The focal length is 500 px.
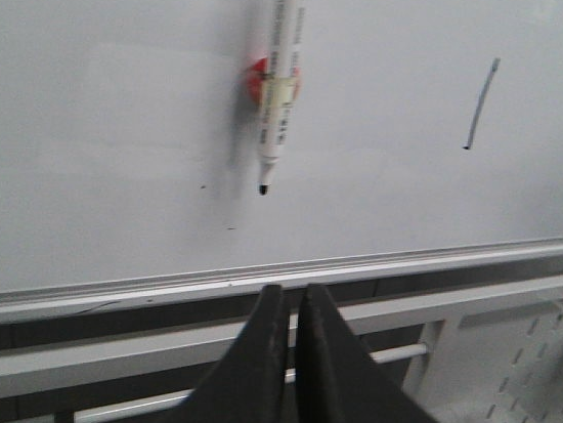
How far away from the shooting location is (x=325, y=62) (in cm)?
27.4

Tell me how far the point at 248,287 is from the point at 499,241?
8.93 inches

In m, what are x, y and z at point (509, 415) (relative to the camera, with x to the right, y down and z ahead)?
(0.275, 0.244, 0.624)

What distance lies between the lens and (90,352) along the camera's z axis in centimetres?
31.6

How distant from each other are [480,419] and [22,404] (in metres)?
0.489

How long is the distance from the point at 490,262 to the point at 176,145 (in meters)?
0.293

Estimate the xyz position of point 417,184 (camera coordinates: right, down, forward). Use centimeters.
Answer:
(9.5, -1.9, 35.1)

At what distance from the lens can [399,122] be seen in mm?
316

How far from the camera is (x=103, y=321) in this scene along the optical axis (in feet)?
1.020

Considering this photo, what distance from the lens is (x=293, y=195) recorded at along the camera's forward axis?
1.025ft

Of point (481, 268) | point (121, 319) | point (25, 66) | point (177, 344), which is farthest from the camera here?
point (481, 268)

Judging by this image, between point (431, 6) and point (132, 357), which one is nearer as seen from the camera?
point (431, 6)

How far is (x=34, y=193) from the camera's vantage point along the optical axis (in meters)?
0.249

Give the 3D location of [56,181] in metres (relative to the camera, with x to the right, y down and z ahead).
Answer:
(-0.109, -0.015, 0.251)

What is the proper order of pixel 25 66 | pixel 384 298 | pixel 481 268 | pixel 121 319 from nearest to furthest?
pixel 25 66, pixel 121 319, pixel 384 298, pixel 481 268

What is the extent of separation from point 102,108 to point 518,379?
21.55 inches

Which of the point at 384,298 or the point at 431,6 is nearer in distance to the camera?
the point at 431,6

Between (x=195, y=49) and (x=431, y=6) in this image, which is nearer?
(x=195, y=49)

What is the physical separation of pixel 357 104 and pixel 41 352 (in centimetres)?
23.5

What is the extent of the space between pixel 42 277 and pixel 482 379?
1.505ft

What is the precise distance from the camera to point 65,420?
0.339 metres

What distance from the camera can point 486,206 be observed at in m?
0.395

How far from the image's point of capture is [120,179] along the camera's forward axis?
26.3 cm
